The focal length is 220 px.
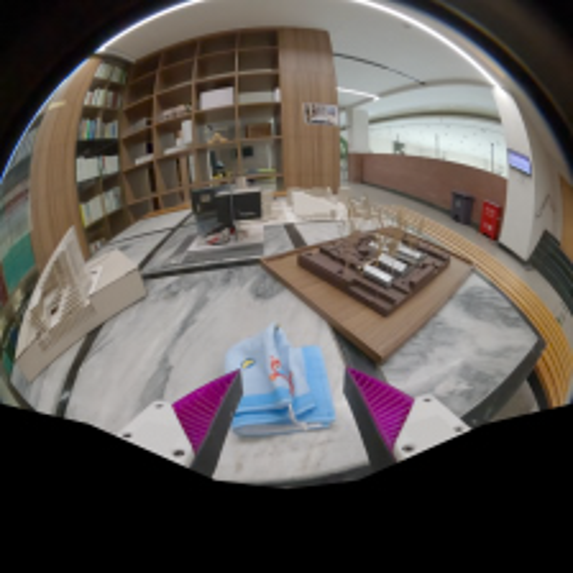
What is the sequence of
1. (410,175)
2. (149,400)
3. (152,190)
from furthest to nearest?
(410,175) > (152,190) > (149,400)

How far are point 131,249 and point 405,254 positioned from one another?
1.157m

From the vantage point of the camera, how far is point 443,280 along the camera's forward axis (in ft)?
1.697

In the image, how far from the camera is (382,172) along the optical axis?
213.47 inches

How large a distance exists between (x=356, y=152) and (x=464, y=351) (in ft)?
24.887

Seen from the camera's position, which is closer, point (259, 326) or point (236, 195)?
point (259, 326)

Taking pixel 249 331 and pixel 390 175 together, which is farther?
pixel 390 175

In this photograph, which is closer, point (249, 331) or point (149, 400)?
point (149, 400)

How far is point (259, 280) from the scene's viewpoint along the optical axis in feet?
1.873

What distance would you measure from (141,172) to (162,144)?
569 millimetres

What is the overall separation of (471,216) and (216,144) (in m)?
4.324

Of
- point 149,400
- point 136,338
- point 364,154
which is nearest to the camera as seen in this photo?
point 149,400

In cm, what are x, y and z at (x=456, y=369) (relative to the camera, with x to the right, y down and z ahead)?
(29.1, 14.4, 27.8)

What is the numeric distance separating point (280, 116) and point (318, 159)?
2.550 feet

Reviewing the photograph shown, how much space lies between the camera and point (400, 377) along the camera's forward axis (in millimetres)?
293

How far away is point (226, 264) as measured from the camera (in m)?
0.663

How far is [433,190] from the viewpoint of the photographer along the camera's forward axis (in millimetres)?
3752

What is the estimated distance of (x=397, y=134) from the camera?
16.738 ft

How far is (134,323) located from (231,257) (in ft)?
1.204

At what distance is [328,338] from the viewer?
0.383 meters

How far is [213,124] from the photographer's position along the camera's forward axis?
8.301ft

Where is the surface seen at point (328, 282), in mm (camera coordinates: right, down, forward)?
(99, -8, 526)

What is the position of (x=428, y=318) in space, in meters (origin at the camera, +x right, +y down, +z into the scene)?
(0.285, 0.066, 0.383)
